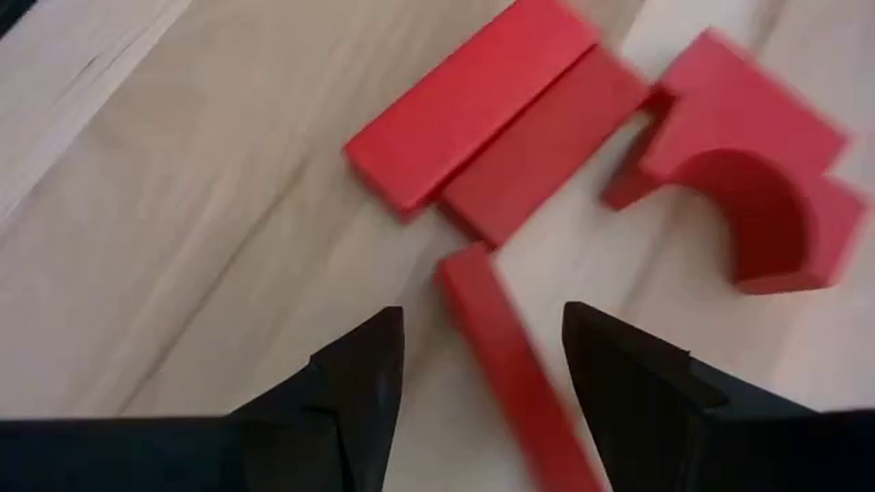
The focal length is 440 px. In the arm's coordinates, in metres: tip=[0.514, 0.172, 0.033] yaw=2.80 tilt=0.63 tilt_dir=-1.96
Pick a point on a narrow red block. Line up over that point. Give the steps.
Narrow red block: at (509, 358)
Spot straight below the gripper: (479, 326)
Offset right in the picture ≈ 0.007 m
Offset up in the picture ≈ -0.009 m
Picture right, in the arm's axes = (cos(yaw), sin(yaw)) = (cos(2.80), sin(2.80)) = (-0.942, 0.335)
Picture up, in the arm's axes = (-sin(yaw), cos(yaw)) = (-0.335, -0.942)
Move = offset right × picture right + offset up × picture up = 0.007 × (-0.942, 0.335) + (-0.009) × (-0.335, -0.942) = (-0.004, 0.011) m
Goal = tip + move = (0.514, 0.172) + (-0.004, 0.011) = (0.510, 0.183) m
Distance to move = √((-0.004)² + 0.011²) = 0.012 m
Already lined up (within 0.02 m)? 0.012 < 0.02, so yes
